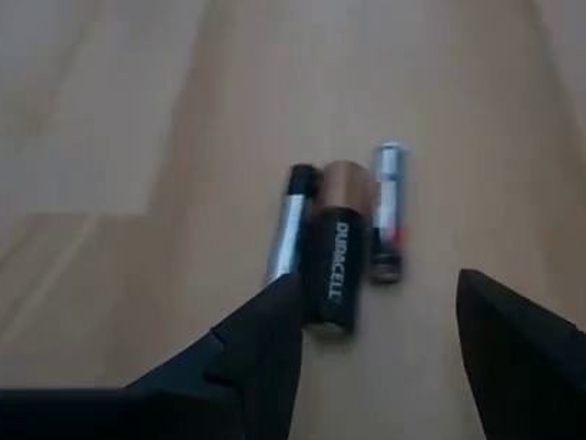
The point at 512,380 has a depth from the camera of seventy-four millimetres.
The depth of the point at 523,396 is seventy-one millimetres.
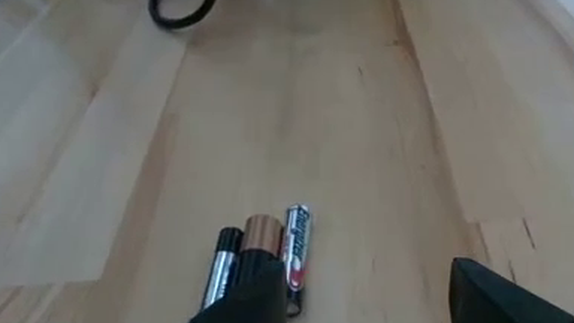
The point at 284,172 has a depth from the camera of two hundred twelve millimetres.
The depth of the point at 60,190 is two hundred twenty-eight millimetres.
